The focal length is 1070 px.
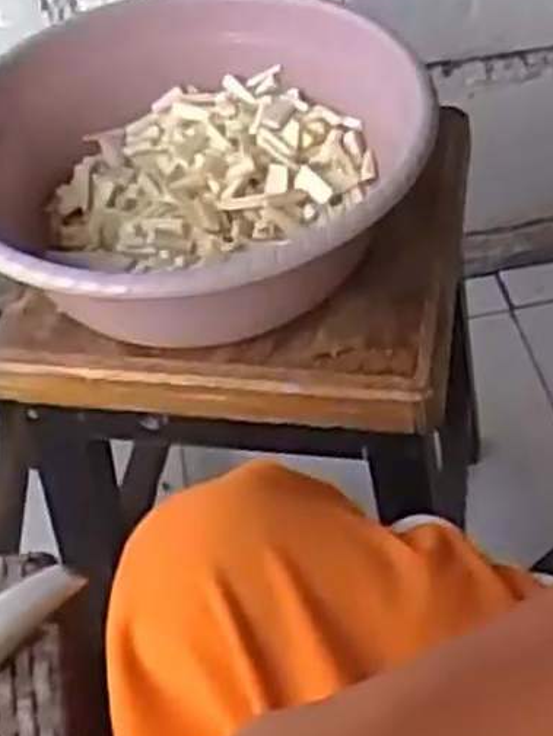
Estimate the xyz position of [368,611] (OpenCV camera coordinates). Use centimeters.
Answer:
(4.2, 11.0, 50.3)

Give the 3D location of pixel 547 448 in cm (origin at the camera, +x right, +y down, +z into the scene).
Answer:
(28.9, 8.5, 114.2)

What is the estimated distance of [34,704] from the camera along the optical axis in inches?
20.97

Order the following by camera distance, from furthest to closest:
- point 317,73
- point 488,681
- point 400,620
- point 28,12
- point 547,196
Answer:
point 547,196 > point 28,12 > point 317,73 > point 400,620 > point 488,681

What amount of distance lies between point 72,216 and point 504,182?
0.665m

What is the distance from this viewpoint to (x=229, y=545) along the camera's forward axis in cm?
51.8

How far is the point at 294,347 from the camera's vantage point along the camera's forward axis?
0.659 metres

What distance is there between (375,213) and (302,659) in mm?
234

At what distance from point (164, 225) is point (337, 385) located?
6.11 inches

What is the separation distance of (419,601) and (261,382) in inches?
7.49

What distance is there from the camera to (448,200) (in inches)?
29.38

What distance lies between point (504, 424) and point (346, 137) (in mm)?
515

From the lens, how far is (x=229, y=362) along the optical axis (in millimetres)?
663

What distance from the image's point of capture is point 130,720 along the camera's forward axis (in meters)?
0.527

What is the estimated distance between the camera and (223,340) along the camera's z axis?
0.666 m

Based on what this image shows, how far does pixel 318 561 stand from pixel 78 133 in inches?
15.74

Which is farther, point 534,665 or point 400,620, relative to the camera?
point 400,620

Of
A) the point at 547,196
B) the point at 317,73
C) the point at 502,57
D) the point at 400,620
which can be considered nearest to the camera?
the point at 400,620

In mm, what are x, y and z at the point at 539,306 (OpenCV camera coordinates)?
(317, -73, 1280)

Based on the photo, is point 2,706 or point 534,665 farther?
point 2,706

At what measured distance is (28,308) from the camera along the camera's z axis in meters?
0.700

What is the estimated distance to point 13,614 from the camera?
0.537 metres

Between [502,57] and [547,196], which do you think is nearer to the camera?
[502,57]
